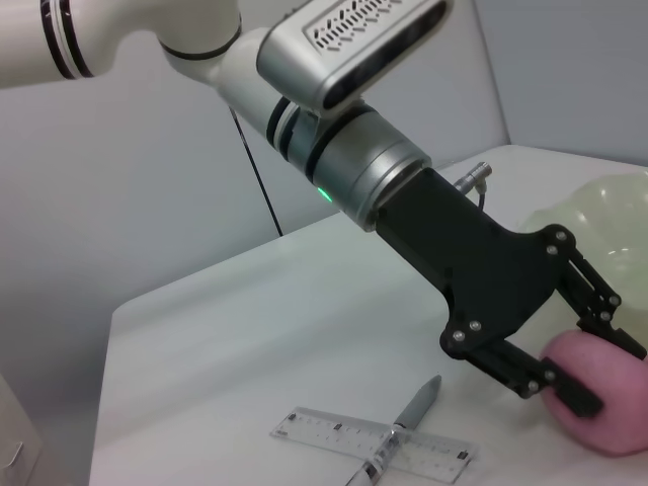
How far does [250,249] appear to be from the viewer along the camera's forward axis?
0.831 m

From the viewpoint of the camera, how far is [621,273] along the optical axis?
1.527ft

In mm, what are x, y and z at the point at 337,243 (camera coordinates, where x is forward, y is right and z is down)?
(747, 8, -2)

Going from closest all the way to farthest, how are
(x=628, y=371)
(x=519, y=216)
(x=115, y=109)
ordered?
(x=628, y=371), (x=519, y=216), (x=115, y=109)

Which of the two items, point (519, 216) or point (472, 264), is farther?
point (519, 216)

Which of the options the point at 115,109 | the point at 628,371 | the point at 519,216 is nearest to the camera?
the point at 628,371

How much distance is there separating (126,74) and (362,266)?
1.237 ft

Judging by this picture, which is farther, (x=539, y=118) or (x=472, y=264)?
(x=539, y=118)

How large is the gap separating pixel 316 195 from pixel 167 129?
0.220 meters

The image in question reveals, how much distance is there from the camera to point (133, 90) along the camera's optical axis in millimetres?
756

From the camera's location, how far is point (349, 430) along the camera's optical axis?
0.406 metres

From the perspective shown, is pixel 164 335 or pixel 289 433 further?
pixel 164 335

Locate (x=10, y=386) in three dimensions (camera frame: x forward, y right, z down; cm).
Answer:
(80.0, -41.4, 18.3)

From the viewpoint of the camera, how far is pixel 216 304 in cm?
69.4

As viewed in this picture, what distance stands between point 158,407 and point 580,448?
0.337 meters

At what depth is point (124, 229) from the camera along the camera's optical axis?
0.791m

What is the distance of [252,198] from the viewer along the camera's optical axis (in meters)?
0.839

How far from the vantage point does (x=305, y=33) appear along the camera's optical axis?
0.891 ft

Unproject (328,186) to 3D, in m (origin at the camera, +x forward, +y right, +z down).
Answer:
(0.333, -0.001, -0.032)

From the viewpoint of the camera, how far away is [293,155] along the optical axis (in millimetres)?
342

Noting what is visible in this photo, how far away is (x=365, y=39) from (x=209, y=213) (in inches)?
22.89

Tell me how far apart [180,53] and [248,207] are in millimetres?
468

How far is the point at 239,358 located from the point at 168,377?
7.1 centimetres
